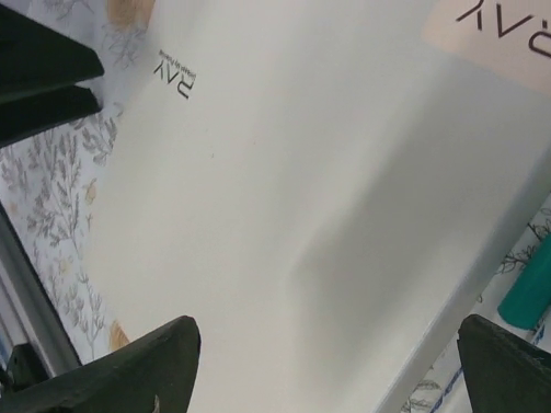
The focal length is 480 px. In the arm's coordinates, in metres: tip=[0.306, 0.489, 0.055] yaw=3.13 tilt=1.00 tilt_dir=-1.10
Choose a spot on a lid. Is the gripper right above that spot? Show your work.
Lid: at (550, 267)
Where the gripper would land: (376, 316)
Error right in the picture ≈ 0.057 m
Error up in the picture ≈ 0.019 m
Picture right, in the arm's axes = (cos(yaw), sin(yaw)) = (cos(3.13), sin(3.13)) = (-1.000, 0.012)
Picture up, in the arm's axes = (-sin(yaw), cos(yaw)) = (-0.012, -1.000)
Move = error right × picture right + error up × picture up = 0.057 × (-1.000, 0.012) + 0.019 × (-0.012, -1.000) = (-0.057, -0.018) m
Goal = tip + move = (0.306, 0.489) + (-0.057, -0.018) = (0.249, 0.471) m
Length of the move = √((-0.057)² + (-0.018)²) = 0.060 m
Lined up (within 0.02 m)? 0.060 ≥ 0.02, so no
